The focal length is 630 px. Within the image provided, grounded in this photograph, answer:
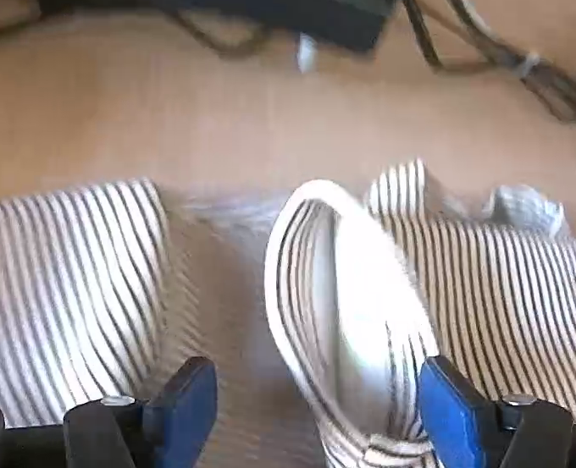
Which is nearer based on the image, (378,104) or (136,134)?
(136,134)

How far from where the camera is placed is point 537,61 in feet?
1.206

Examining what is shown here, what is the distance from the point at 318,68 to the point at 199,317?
190 millimetres

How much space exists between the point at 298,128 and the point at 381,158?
4.1 centimetres

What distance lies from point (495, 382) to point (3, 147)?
0.188 m

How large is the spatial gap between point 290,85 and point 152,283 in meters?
0.165

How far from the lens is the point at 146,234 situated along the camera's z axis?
6.78 inches

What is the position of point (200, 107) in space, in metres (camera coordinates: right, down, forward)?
(-0.038, -0.054, 0.268)

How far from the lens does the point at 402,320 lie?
0.161 meters

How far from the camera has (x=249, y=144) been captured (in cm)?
26.4

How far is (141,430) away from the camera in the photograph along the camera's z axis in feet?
0.327

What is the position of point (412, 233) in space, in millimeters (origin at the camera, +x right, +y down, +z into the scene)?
(39, 0, 194)

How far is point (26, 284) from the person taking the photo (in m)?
0.156

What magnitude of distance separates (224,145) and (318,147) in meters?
0.045

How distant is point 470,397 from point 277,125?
0.608 ft

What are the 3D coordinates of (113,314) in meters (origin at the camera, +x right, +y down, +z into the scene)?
(-0.044, 0.020, 0.155)

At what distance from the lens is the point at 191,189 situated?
23.5 centimetres

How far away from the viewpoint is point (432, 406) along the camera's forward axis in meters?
0.129

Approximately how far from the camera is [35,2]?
10.86 inches
